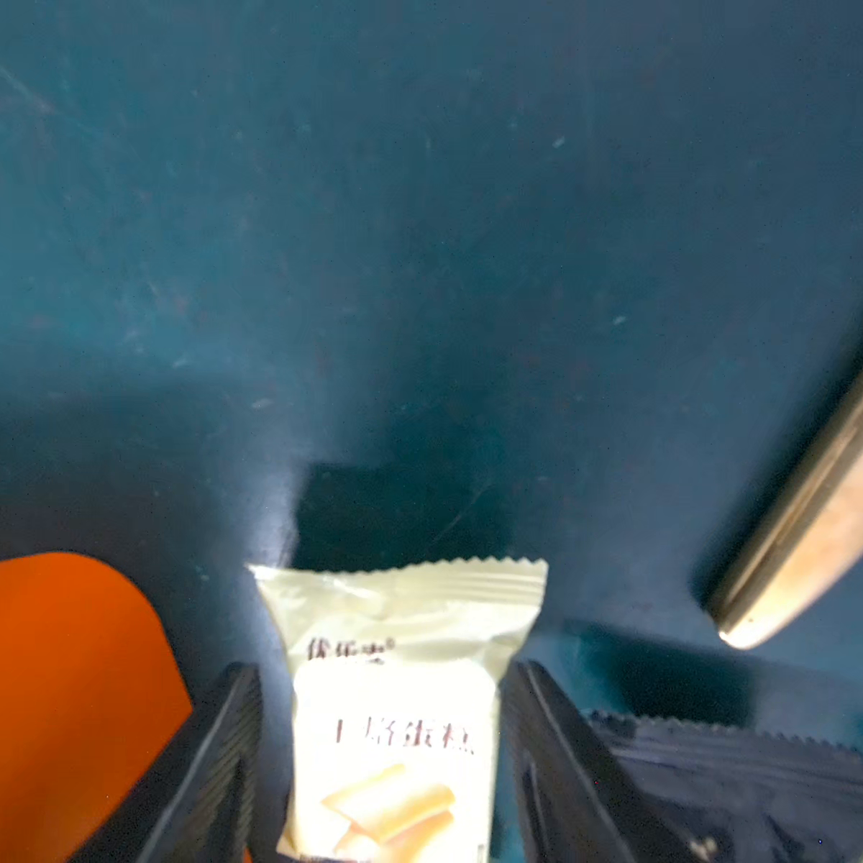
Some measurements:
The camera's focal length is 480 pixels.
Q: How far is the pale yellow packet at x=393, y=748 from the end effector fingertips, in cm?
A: 0.9
